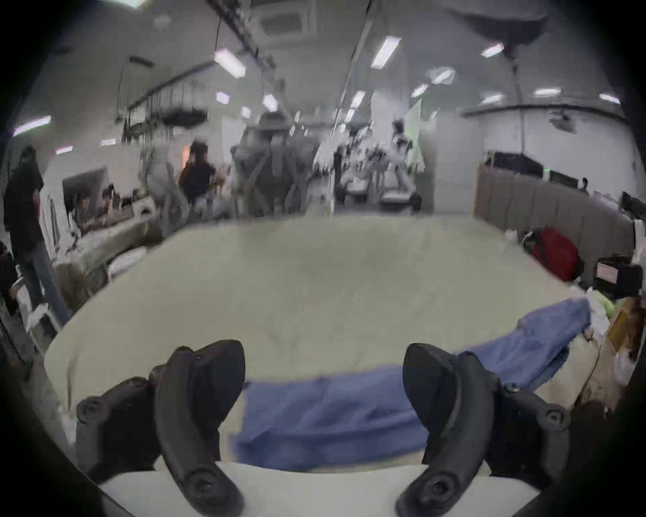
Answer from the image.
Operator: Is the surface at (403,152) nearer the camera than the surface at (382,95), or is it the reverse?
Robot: surface at (403,152)
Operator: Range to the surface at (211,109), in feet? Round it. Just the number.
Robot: 16
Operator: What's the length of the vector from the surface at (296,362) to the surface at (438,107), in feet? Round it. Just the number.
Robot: 27
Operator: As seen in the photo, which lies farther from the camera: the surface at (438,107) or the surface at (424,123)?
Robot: surface at (438,107)
